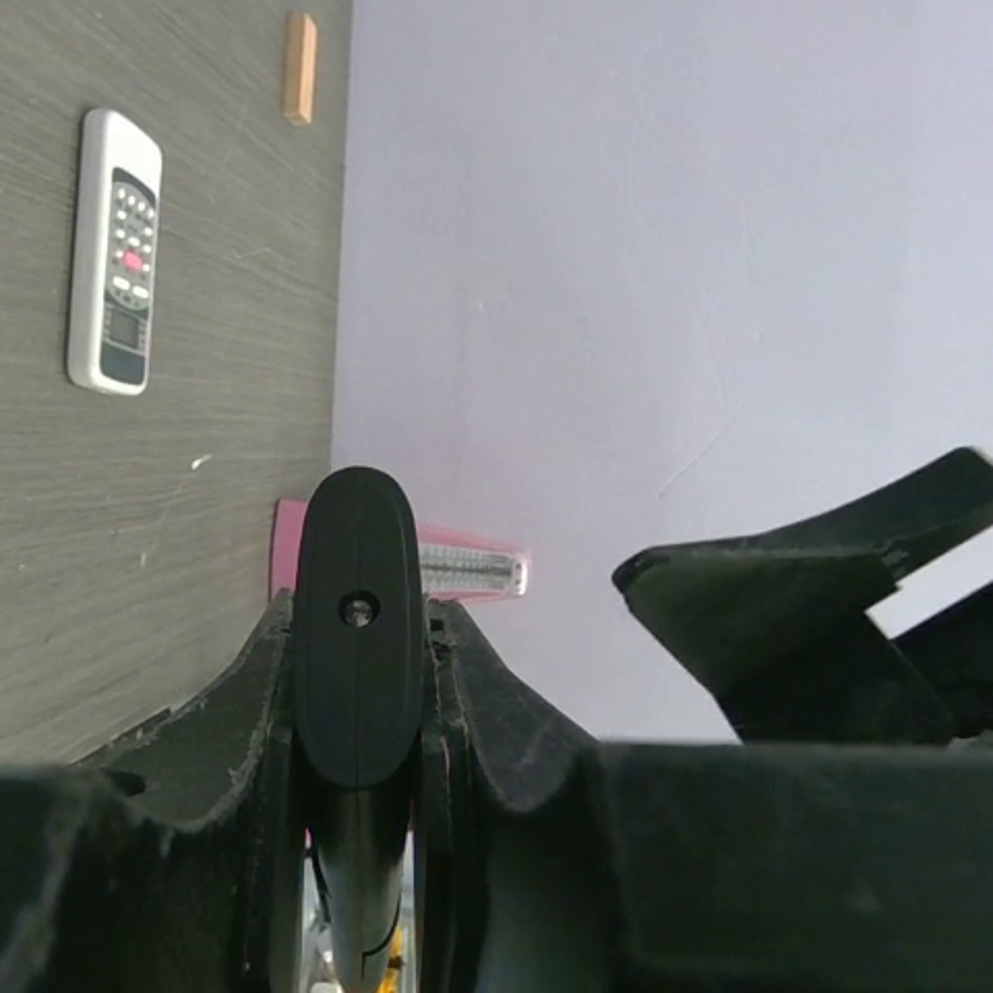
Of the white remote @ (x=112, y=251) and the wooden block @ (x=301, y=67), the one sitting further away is the wooden block.
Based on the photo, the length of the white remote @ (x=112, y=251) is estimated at 136 mm.
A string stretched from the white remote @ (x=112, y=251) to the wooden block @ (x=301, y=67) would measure 326 mm.
